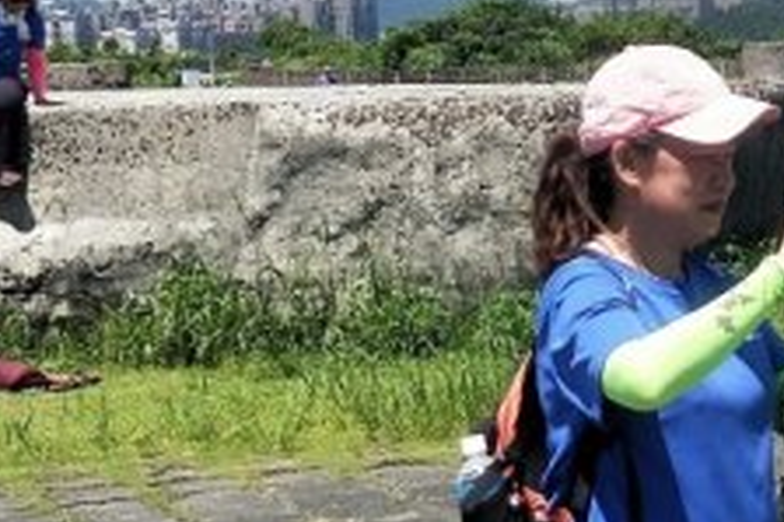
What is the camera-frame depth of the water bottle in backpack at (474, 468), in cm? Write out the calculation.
Edges: (469, 432), (458, 508)
Physical span parallel to the image plane: about 9.4 cm
Apparent span = sqrt((469 - 458)^2 + (508 - 432)^2) = 77 px
Focal length: about 2800 px
Distance = focal length * physical span / apparent span = 2800 * 9.4 / 77 = 341.8 cm
